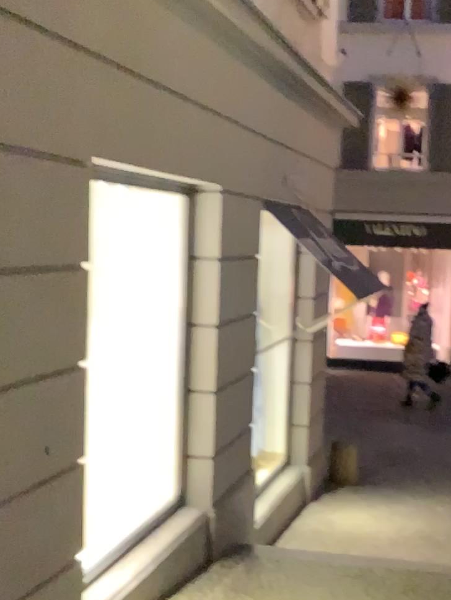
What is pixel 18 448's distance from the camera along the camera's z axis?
3.48 metres

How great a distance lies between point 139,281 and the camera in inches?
186

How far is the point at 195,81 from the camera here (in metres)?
4.99

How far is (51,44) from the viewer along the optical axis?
3.53 meters

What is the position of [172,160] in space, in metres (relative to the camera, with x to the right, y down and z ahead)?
(-0.25, -0.67, 4.77)

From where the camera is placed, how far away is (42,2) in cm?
344

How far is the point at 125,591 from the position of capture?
15.5 ft

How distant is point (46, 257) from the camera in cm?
360

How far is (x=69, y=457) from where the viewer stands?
3.87 m

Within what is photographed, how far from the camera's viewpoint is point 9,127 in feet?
10.7
